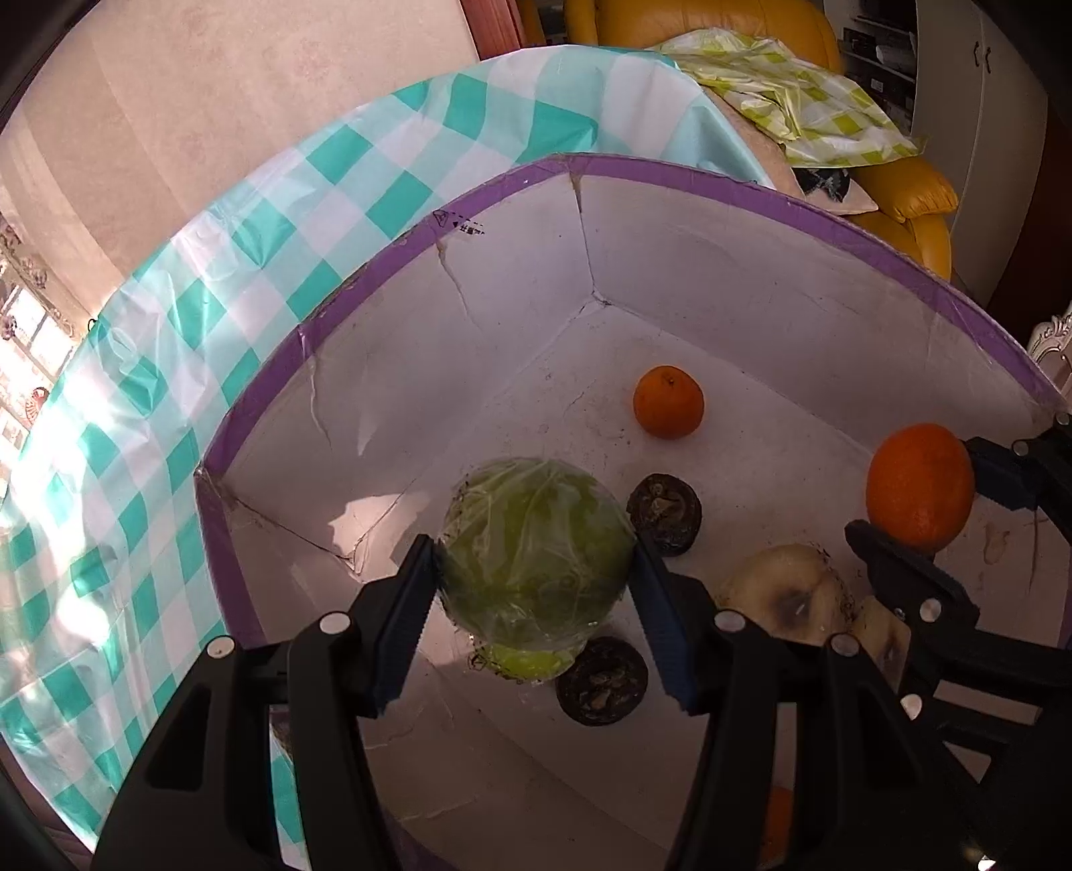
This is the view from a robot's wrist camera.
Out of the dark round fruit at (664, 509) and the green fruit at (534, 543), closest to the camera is the green fruit.
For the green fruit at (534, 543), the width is 5 cm.
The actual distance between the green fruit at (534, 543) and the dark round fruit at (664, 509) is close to 10 cm.
